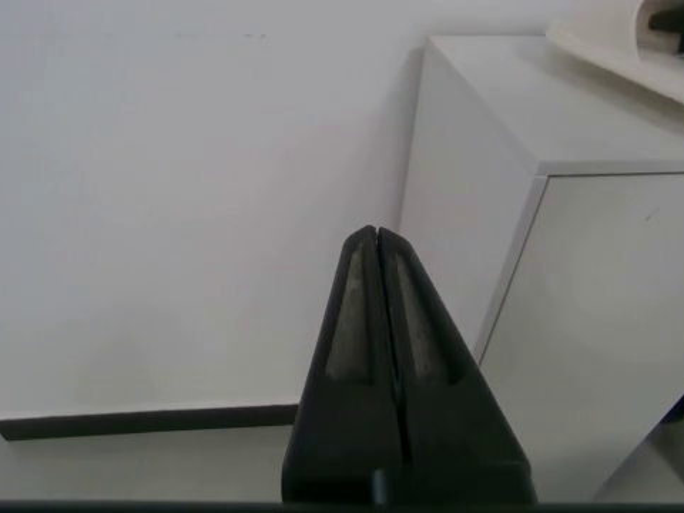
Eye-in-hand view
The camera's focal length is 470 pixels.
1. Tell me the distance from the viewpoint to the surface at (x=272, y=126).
548 millimeters
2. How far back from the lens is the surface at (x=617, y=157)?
320 millimeters
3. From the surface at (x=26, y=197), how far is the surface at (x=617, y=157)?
640 millimeters
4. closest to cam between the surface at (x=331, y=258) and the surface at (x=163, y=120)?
the surface at (x=163, y=120)
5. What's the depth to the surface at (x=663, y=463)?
784 millimeters
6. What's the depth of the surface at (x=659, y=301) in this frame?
414 millimeters
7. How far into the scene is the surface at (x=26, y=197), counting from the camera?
573 millimeters
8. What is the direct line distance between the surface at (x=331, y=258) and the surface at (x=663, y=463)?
677 millimeters
